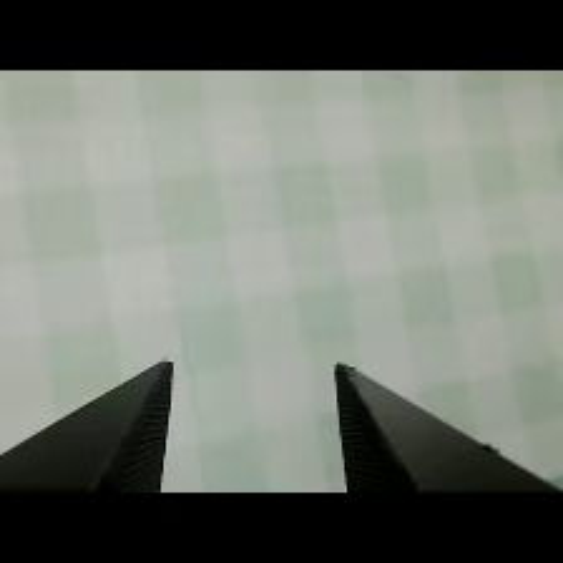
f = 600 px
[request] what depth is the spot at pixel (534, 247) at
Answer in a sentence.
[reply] Measured from the camera, the spot at pixel (534, 247) is 44.5 cm away.
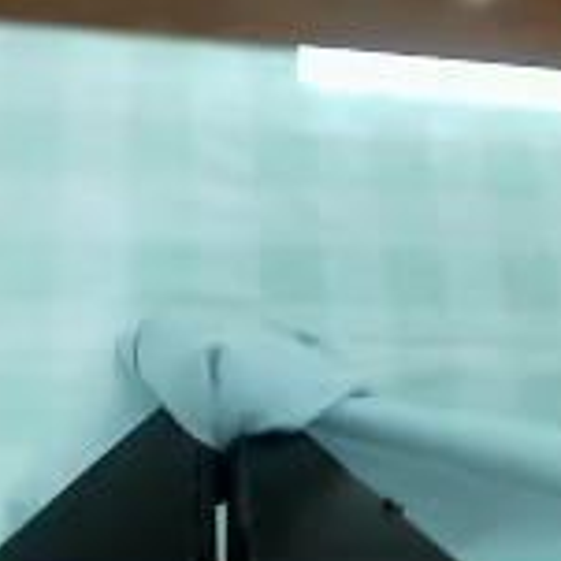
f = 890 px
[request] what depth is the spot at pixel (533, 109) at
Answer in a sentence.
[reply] Measured from the camera, the spot at pixel (533, 109) is 58.8 cm away.
